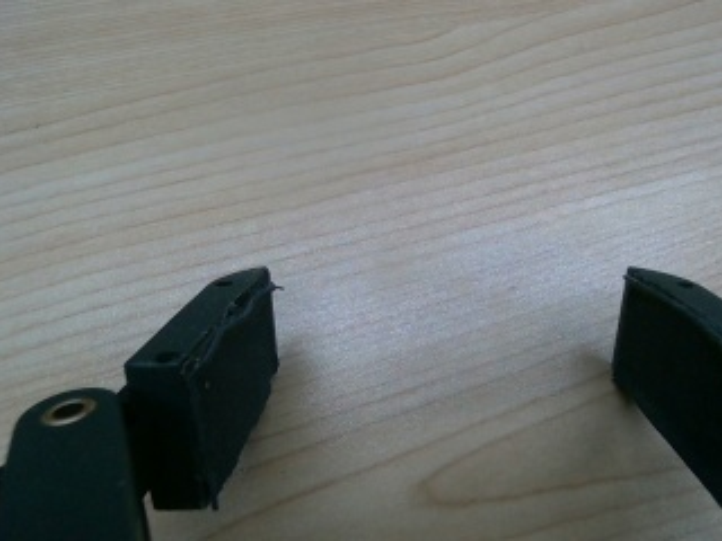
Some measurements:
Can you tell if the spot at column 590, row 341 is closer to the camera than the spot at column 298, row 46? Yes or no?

yes

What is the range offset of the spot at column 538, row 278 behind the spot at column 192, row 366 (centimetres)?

approximately 4.8 cm

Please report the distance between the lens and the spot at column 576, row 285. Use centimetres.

approximately 11.0 cm

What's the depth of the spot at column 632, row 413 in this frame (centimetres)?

approximately 9.5 cm

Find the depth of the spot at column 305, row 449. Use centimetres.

approximately 9.7 cm

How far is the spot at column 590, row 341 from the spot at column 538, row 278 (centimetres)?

approximately 1.8 cm

